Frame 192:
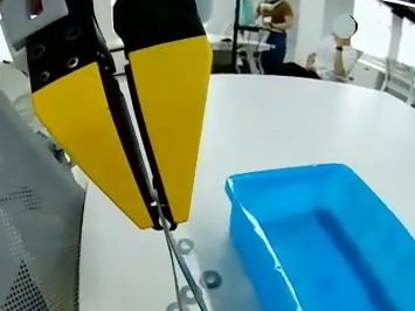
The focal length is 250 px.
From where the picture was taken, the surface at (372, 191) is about 0.172 metres away.
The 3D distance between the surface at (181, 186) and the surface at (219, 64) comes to 2.778 metres.
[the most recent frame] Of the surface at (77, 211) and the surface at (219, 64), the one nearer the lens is the surface at (77, 211).
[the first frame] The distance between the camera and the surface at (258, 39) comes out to 2.018 metres.
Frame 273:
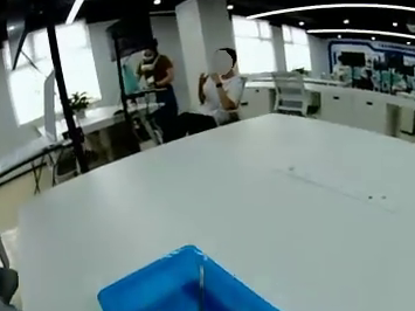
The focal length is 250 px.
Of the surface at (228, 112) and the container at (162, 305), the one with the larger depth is the surface at (228, 112).
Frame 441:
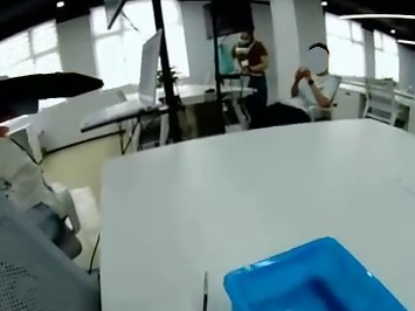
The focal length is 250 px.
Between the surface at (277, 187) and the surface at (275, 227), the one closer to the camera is the surface at (275, 227).
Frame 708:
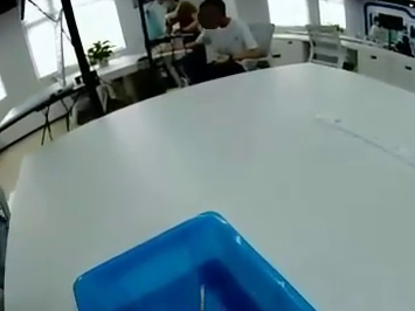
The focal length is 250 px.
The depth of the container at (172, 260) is 0.178 metres.
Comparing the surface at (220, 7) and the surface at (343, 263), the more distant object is the surface at (220, 7).
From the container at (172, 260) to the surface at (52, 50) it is 4.214 metres.
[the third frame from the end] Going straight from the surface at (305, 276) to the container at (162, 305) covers 0.175 metres.
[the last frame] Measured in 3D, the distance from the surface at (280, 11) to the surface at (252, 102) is 5.228 metres.
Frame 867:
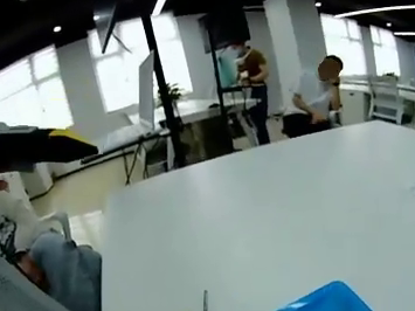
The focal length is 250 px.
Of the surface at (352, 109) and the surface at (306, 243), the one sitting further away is the surface at (352, 109).
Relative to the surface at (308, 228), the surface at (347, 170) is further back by 0.173 metres.
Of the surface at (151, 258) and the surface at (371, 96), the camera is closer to the surface at (151, 258).
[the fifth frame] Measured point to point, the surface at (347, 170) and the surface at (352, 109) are 2.755 metres apart.
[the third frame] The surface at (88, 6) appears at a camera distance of 3.271 metres.
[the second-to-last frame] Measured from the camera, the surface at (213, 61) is 2.089 metres away.
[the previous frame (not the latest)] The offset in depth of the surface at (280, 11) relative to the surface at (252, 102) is 3.974 metres.
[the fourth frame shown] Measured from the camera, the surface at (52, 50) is 3.122 metres away.
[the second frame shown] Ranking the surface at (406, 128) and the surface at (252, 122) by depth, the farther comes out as the surface at (406, 128).
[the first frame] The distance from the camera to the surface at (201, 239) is 0.195 metres.
